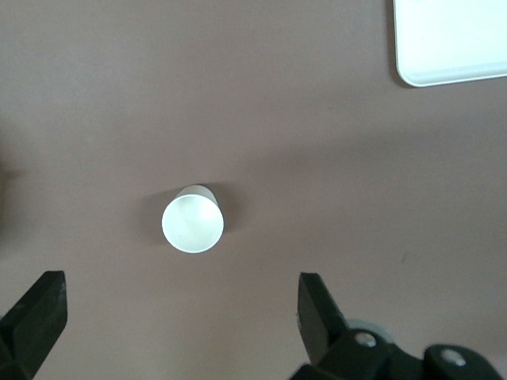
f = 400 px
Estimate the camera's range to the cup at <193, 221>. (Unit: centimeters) Approximately 48.6 cm.
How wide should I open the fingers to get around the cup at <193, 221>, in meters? The cup at <193, 221>: about 0.077 m.
